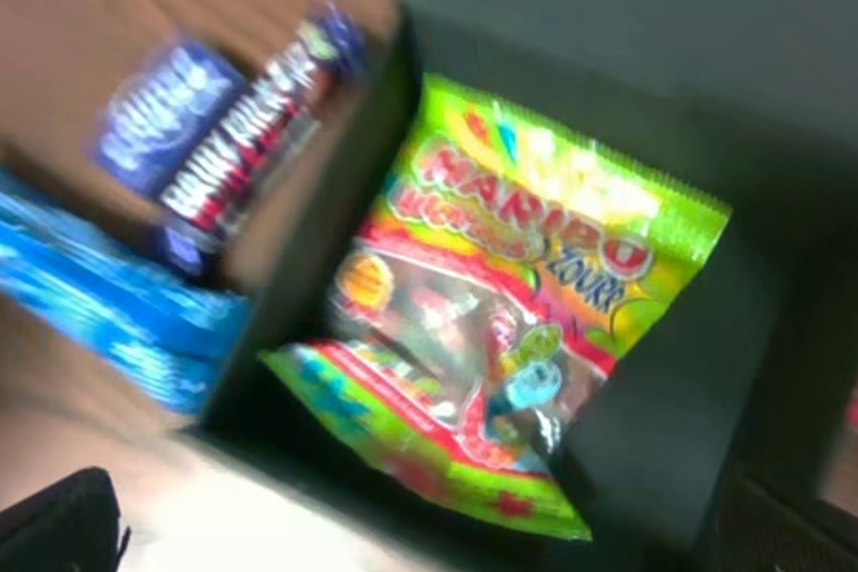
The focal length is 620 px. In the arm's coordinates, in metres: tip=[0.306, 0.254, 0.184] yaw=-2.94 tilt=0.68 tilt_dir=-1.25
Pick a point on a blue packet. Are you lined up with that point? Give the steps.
Blue packet: pixel (170, 102)
Going straight down, the gripper lands at: (448, 474)
Gap right in the picture ≈ -0.135 m
Gap up in the picture ≈ 0.175 m
Picture right, in the arm's axes = (cos(yaw), sin(yaw)) = (cos(-2.94), sin(-2.94)) = (-0.980, -0.200)
Picture up, in the arm's axes = (-sin(yaw), cos(yaw)) = (0.200, -0.980)
Move = gap right × picture right + gap up × picture up = -0.135 × (-0.980, -0.200) + 0.175 × (0.200, -0.980) = (0.167, -0.144) m
Goal = tip + move = (0.306, 0.254) + (0.167, -0.144) = (0.473, 0.110) m
Distance to move = √(0.167² + (-0.144)²) = 0.221 m
Lined up (within 0.02 m)? 0.221 ≥ 0.02, so no
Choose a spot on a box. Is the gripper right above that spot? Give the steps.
Box: pixel (733, 61)
Going straight down, the gripper lands at: (448, 474)
Gap right in the picture ≈ 0.113 m
Gap up in the picture ≈ 0.153 m
Picture right, in the arm's axes = (cos(yaw), sin(yaw)) = (cos(-2.94), sin(-2.94)) = (-0.980, -0.200)
Picture up, in the arm's axes = (-sin(yaw), cos(yaw)) = (0.200, -0.980)
Move = gap right × picture right + gap up × picture up = 0.113 × (-0.980, -0.200) + 0.153 × (0.200, -0.980) = (-0.080, -0.173) m
Goal = tip + move = (0.306, 0.254) + (-0.080, -0.173) = (0.226, 0.081) m
Distance to move = √((-0.080)² + (-0.173)²) = 0.191 m
Lined up (within 0.02 m)? 0.191 ≥ 0.02, so no
